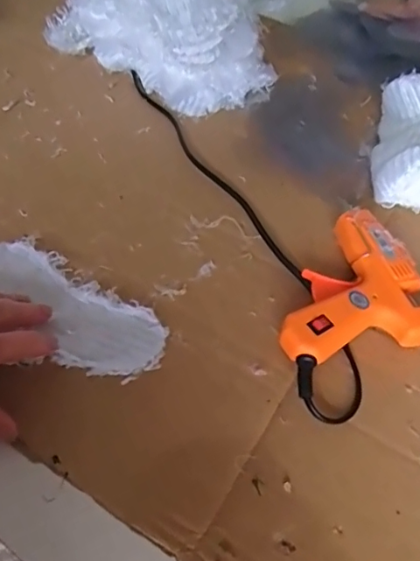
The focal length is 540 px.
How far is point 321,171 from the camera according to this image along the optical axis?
1.622ft

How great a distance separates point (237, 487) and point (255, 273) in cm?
15.5

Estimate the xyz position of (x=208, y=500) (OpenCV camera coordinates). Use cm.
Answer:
(-0.1, 12.2, 30.4)

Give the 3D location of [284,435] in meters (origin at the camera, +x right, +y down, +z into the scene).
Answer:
(0.044, 0.093, 0.332)

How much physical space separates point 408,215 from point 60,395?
1.031 feet

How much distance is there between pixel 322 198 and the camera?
18.90 inches

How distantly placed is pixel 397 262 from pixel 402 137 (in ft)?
0.42

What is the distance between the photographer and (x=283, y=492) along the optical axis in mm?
311

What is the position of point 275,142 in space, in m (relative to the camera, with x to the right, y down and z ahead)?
(0.060, -0.130, 0.510)

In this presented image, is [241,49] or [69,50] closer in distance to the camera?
[241,49]

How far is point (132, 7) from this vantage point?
1.632 feet

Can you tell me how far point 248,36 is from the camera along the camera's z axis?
489 millimetres

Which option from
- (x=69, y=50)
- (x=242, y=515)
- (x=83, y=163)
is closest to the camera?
(x=242, y=515)

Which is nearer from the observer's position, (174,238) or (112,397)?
(112,397)

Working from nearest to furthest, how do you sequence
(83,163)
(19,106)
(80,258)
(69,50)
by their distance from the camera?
(80,258)
(83,163)
(19,106)
(69,50)

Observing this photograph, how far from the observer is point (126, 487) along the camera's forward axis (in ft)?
1.00

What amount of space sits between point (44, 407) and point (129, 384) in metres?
0.05

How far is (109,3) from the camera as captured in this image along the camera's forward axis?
20.51 inches

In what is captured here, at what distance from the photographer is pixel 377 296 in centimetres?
37.3

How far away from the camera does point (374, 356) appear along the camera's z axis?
36.8 cm

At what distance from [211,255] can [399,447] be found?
0.18 meters

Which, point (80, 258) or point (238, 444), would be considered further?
point (80, 258)

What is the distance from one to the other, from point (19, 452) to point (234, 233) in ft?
0.73
